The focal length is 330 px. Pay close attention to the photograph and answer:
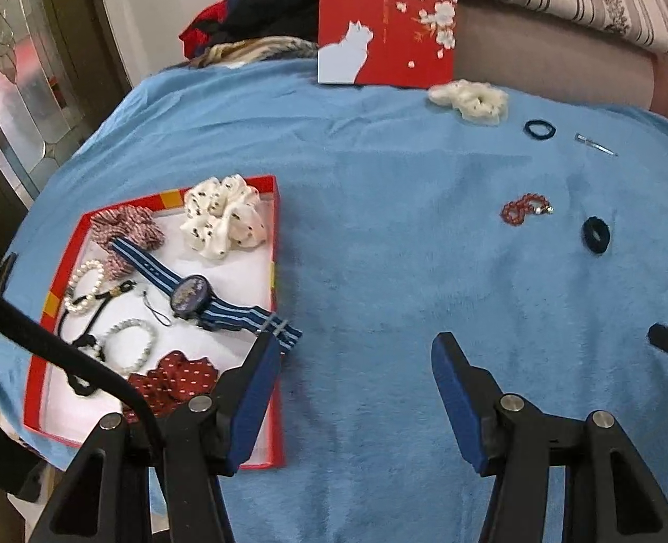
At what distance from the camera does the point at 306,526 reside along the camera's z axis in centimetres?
16.5

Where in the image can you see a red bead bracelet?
(524, 209)

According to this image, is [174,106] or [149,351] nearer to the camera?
[149,351]

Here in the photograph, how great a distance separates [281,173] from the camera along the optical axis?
359mm

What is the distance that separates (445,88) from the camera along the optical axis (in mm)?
404

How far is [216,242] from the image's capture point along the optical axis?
10.62 inches

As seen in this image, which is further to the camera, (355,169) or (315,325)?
(355,169)

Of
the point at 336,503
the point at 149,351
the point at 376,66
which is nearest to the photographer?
the point at 336,503

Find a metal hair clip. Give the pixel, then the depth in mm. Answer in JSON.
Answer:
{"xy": [595, 145], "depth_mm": 364}

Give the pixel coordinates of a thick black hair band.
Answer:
(596, 236)

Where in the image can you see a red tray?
(276, 282)

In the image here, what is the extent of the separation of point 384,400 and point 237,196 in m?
0.219

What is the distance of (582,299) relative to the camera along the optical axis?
231mm

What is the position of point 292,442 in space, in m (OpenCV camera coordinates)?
(-0.029, 0.114, 0.196)

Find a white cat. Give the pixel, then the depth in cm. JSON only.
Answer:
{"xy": [349, 58], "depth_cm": 46.6}

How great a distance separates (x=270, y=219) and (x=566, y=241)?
0.303m

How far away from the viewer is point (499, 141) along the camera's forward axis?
0.372 m

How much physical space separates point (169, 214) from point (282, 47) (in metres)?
0.467

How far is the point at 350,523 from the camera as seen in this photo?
16.3cm

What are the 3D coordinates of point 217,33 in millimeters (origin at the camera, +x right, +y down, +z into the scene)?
(-311, -595, 621)

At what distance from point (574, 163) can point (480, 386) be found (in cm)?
42.4

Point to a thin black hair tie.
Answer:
(540,130)

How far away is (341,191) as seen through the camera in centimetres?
33.3
